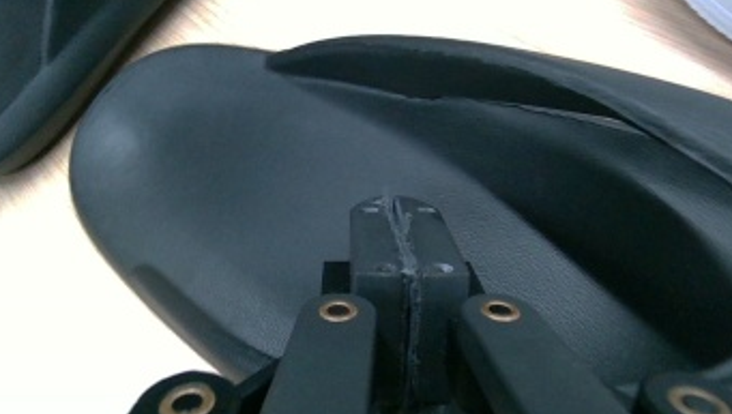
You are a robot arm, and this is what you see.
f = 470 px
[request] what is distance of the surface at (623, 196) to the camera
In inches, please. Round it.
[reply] 4 in
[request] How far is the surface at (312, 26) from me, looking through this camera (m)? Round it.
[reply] 0.19 m
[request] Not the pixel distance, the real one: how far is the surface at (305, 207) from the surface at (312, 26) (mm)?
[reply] 79 mm
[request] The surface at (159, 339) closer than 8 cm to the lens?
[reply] no
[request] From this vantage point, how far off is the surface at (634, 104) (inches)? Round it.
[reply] 5 in
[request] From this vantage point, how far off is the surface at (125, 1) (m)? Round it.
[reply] 0.19 m
